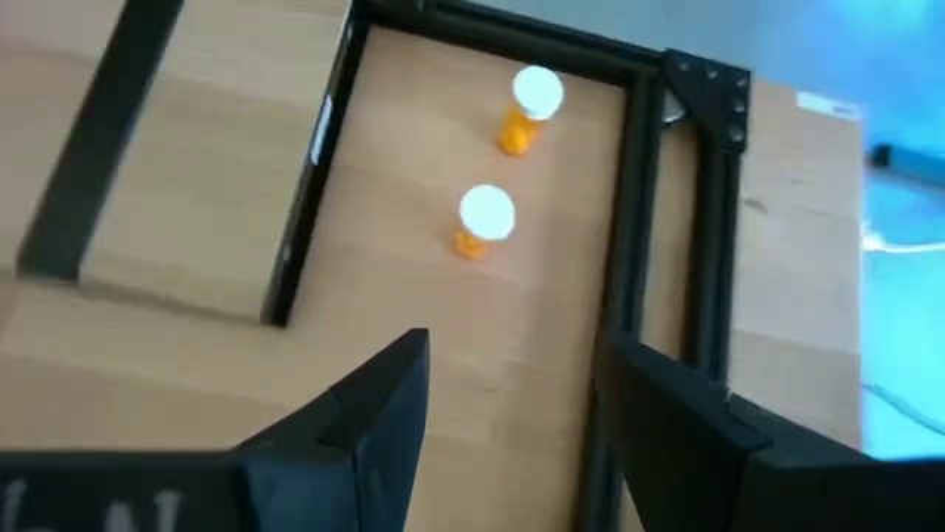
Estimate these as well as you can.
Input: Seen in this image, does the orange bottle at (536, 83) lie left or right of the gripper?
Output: Right.
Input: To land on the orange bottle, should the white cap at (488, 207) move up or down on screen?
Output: Up.
